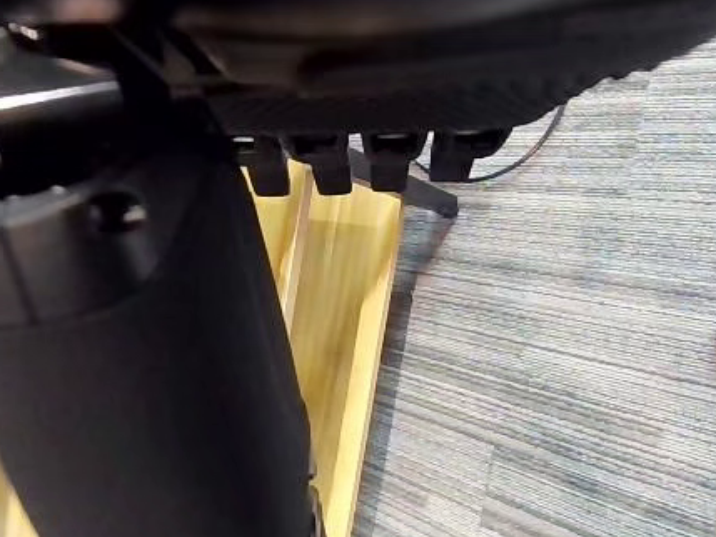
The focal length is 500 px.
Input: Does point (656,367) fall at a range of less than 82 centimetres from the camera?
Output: Yes.
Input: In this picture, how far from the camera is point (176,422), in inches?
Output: Roughly 2.1 inches.
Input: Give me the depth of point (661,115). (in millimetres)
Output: Roughly 549 millimetres.
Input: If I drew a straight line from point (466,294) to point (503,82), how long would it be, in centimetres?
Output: Roughly 61.3 centimetres.
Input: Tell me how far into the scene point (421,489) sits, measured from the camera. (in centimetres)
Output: Roughly 66.7 centimetres.
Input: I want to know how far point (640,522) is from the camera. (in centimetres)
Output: Roughly 53.8 centimetres.
